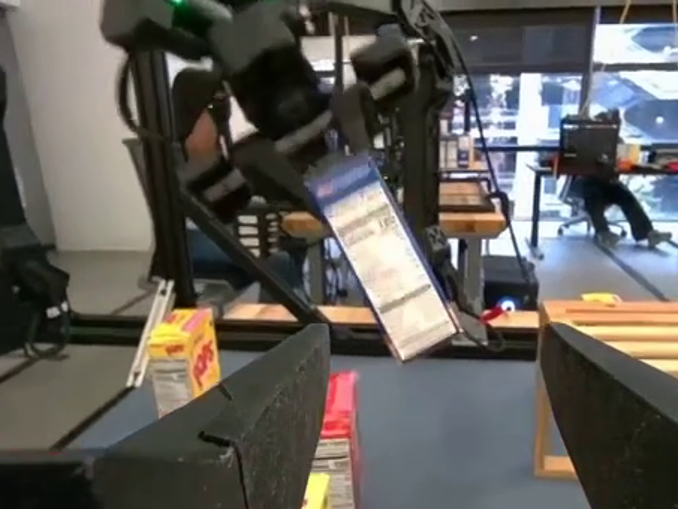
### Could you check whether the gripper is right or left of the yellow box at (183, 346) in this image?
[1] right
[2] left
1

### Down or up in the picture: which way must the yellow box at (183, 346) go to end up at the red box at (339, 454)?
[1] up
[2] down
2

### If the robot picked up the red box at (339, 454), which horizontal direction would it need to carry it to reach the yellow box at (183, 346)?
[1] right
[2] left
2

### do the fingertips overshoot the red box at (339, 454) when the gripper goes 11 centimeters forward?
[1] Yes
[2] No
2

